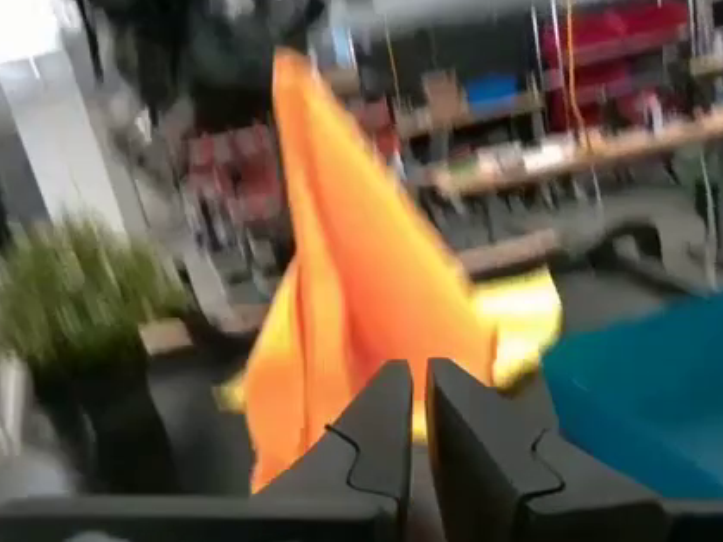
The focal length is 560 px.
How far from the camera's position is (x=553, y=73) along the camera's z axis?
457.8 cm

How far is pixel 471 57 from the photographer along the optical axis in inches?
179.38

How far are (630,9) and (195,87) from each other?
5.057 metres

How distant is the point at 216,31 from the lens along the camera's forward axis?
13.84 inches

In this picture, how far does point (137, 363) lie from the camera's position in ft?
1.874

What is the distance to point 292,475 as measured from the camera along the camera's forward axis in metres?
0.062

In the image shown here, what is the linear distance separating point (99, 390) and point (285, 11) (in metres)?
0.406

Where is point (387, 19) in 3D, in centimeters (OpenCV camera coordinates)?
(20.3, -197.8, 444.9)

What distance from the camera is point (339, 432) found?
72 mm

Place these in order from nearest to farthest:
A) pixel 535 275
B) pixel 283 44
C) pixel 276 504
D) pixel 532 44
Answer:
1. pixel 276 504
2. pixel 283 44
3. pixel 535 275
4. pixel 532 44

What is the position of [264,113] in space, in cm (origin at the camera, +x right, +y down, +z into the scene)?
(-6.1, -9.9, 35.3)

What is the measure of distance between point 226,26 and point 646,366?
1.223ft

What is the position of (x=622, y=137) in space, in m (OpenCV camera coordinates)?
(1.111, -0.570, 2.385)

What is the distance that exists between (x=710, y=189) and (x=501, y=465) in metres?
3.289

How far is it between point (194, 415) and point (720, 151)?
116.13 inches

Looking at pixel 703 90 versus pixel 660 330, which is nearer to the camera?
pixel 660 330

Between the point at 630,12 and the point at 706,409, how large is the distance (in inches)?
195.01

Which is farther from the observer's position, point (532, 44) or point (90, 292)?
point (532, 44)

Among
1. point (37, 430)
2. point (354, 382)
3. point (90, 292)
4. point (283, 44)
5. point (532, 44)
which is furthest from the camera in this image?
point (532, 44)

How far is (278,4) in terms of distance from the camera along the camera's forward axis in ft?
1.246

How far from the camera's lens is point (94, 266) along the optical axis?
52.0 cm

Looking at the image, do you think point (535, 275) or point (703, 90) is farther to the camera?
point (703, 90)

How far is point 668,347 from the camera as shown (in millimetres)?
408
